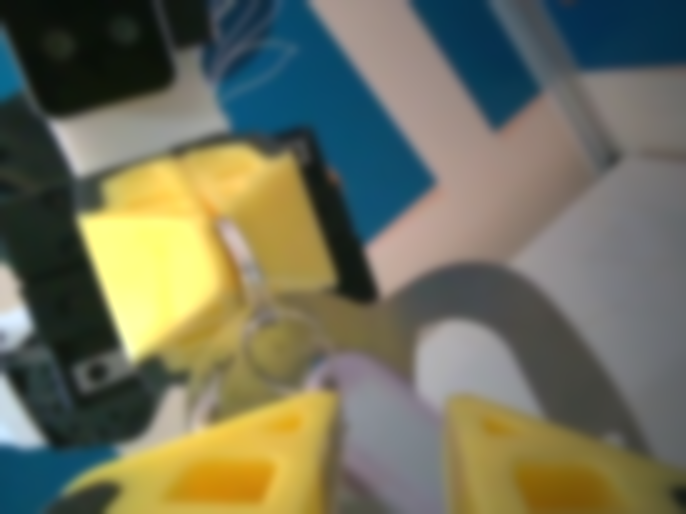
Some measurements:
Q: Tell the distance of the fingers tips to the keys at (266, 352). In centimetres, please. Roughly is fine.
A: The separation between the fingertips and the keys at (266, 352) measures 4 cm.
